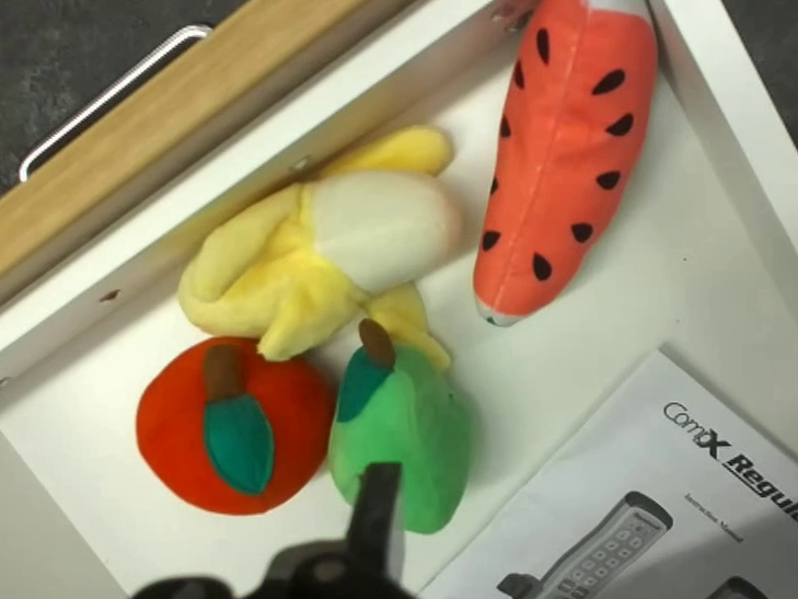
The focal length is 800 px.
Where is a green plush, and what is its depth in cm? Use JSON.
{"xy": [401, 425], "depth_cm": 32.4}
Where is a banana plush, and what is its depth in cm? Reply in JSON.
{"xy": [319, 257], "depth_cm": 30.3}
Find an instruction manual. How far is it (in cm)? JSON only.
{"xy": [649, 564], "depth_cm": 38.5}
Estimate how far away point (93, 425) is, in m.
0.423
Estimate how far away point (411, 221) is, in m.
0.299
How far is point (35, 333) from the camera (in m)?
0.311
